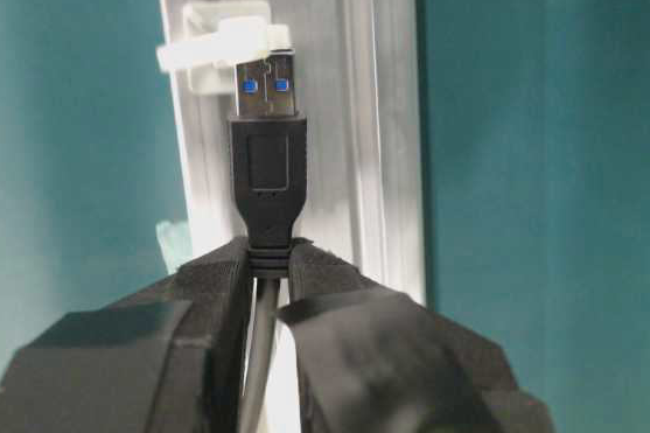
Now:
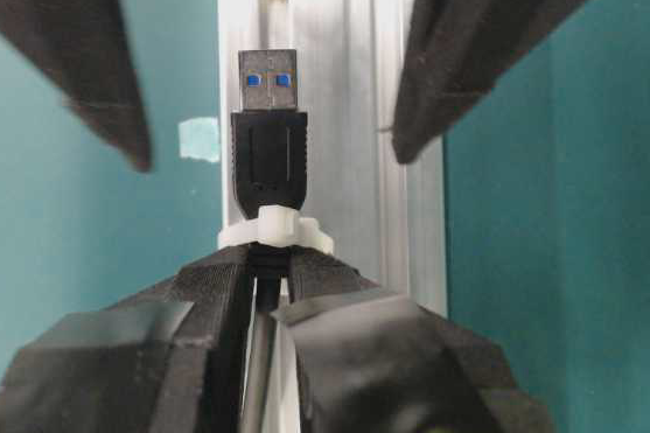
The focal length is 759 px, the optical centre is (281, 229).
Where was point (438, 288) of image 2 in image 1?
[407, 74]
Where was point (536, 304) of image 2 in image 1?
[516, 77]
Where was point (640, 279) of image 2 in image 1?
[632, 42]
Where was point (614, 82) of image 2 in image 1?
out of view
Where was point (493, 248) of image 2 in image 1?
[471, 17]
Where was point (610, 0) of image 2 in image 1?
out of view
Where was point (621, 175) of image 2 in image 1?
out of view
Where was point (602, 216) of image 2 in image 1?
out of view
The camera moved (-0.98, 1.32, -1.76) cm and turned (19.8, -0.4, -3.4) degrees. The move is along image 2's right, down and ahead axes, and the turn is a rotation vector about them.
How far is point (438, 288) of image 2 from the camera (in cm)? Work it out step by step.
Match in image 1: (407, 74)
Lens distortion: small
With the camera's turn undone = (407, 74) rotated by (-19.8, 0.4, 3.4) degrees = (413, 347)
Disparity in y = 347 - 288 = 59 px
Pixels from centre = 347 - 229 = 118 px
Depth = (focal length * move down - pixels from centre * move ahead) / disparity = (759 * 1.32 - 118 * (-1.76)) / 59 = (1001.88 - (-207.68)) / 59 = 1209.56 / 59 = 20.5 cm
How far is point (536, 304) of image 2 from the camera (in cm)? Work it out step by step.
Match in image 1: (516, 77)
Lens distortion: small
With the camera's turn undone = (516, 77) rotated by (-19.8, 0.4, 3.4) degrees = (521, 356)
Disparity in y = 356 - 304 = 52 px
Pixels from centre = 356 - 229 = 127 px
Depth = (focal length * move down - pixels from centre * move ahead) / disparity = (759 * 1.32 - 127 * (-1.76)) / 52 = (1001.88 - (-223.52)) / 52 = 1225.4 / 52 = 23.6 cm
